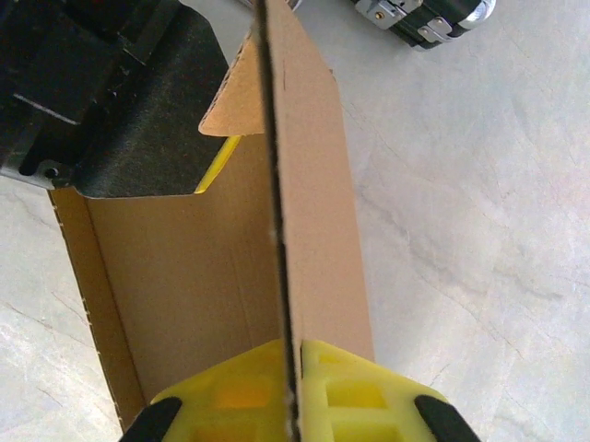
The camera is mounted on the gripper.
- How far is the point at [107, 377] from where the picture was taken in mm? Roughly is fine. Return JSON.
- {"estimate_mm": 205}
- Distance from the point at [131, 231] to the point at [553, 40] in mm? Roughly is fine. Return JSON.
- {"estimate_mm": 370}
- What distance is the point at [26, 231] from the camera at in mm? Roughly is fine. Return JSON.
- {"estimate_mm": 196}
